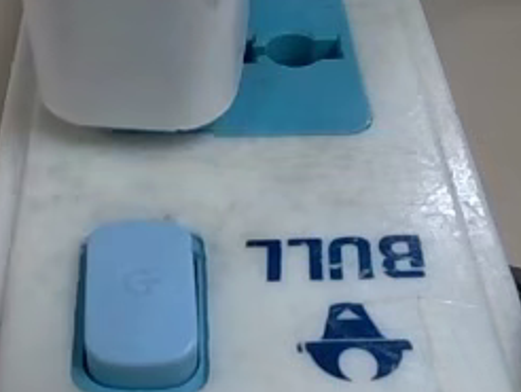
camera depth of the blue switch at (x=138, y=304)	8 centimetres
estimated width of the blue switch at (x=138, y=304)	1 centimetre
